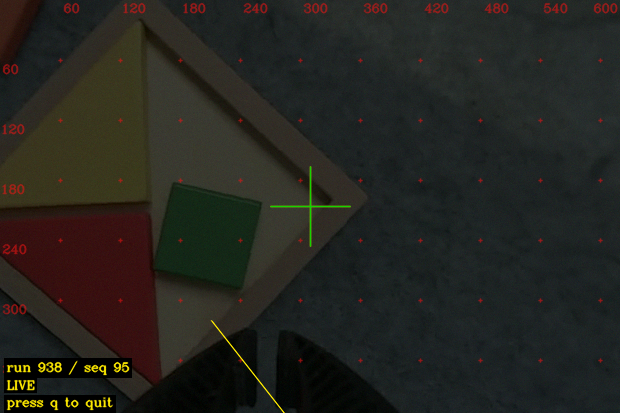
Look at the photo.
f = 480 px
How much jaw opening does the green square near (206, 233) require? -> 3.5 cm
